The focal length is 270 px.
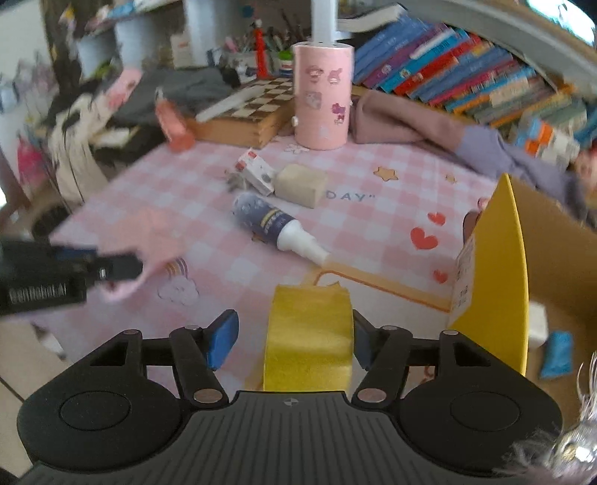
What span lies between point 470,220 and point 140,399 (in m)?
0.372

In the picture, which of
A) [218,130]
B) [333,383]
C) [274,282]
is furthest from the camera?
[218,130]

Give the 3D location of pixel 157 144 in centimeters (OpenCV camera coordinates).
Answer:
(-24.7, -19.4, 45.9)

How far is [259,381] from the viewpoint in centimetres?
19.1

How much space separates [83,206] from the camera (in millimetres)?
340

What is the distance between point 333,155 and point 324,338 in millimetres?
337

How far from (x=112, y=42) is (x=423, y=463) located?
1527 millimetres

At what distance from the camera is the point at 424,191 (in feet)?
1.110

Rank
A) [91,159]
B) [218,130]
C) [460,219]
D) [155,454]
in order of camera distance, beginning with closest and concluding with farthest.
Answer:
[155,454]
[460,219]
[218,130]
[91,159]

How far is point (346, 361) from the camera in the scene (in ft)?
0.352

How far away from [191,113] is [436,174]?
0.410 metres

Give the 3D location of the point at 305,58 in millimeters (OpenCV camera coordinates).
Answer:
(21, -248, 304)

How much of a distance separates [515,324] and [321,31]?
53.1cm

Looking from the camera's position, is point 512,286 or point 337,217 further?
point 337,217

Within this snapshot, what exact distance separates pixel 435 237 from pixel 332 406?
0.280 metres

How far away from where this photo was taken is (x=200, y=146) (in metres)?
0.425

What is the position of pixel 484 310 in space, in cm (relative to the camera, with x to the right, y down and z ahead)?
(12.6, 4.0, 14.3)

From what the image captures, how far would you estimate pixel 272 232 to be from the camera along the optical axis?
0.843ft

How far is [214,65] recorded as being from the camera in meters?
0.667

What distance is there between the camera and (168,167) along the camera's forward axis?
387 millimetres

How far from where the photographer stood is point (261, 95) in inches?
18.13

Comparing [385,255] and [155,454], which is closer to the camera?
[155,454]

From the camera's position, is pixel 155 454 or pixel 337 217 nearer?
pixel 155 454
